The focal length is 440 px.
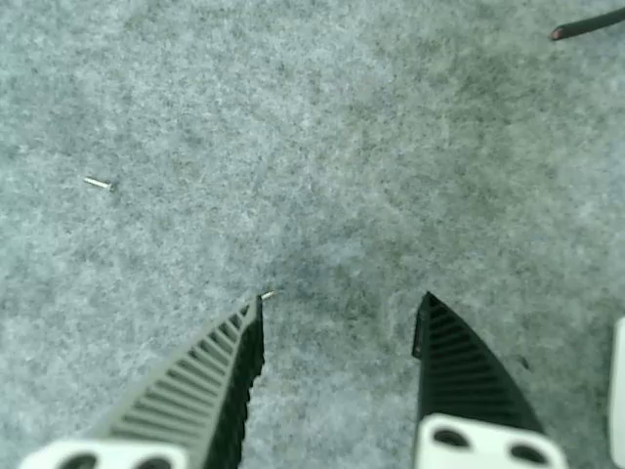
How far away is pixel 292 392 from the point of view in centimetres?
12.6

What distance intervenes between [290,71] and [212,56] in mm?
21

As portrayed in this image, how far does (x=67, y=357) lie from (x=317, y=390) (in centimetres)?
7.1

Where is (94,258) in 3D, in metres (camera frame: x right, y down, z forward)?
(-0.060, 0.006, 0.122)

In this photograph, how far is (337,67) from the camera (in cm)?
11.9

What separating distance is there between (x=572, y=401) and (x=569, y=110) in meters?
0.086

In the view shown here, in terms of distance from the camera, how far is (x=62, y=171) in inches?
4.73

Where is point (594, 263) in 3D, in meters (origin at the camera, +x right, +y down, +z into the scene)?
(0.082, 0.008, 0.129)

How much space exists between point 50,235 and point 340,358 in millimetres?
87

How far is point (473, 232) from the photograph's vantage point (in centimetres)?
12.6

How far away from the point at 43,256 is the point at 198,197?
4.6 centimetres

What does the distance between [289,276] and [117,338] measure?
5.1cm

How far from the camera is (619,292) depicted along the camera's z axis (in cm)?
13.0

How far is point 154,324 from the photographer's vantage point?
12.4 centimetres

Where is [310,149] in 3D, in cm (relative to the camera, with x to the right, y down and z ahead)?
(0.0, -2.4, 12.1)

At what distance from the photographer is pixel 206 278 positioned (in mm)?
124

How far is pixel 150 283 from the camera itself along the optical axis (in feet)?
0.404

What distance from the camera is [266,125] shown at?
0.120 m
